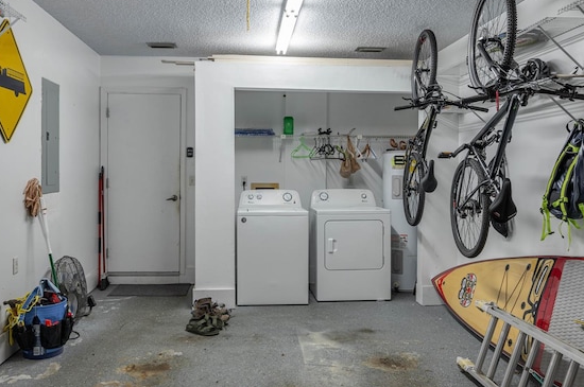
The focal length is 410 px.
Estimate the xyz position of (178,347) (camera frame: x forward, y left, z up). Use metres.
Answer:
(2.93, 0.81, -1.10)

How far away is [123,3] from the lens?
3.02m

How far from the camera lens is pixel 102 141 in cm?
443

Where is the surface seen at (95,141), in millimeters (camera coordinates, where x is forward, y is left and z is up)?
(4297, 2106, 557)

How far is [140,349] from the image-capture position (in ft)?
9.44

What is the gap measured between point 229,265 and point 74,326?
1.37m

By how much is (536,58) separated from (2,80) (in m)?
3.48

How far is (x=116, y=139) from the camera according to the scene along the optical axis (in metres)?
4.46

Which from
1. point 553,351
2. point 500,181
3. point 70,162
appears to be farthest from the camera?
point 70,162

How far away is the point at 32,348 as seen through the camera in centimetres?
264

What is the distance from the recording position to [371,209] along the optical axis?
13.8ft

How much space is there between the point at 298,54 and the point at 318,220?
1768 mm

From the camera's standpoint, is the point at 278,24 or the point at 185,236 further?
the point at 185,236

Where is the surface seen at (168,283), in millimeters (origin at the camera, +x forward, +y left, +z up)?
(4596, 1397, -1017)

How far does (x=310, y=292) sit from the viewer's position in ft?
14.1

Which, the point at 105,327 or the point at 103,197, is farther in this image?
the point at 103,197

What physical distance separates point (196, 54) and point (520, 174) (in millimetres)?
3315

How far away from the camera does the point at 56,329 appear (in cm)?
269

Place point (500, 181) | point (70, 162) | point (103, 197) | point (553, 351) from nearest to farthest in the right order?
point (553, 351) → point (500, 181) → point (70, 162) → point (103, 197)

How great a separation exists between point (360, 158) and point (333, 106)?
71 centimetres

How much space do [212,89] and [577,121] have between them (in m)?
2.83

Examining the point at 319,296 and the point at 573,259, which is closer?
the point at 573,259

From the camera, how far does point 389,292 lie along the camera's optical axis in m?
4.09
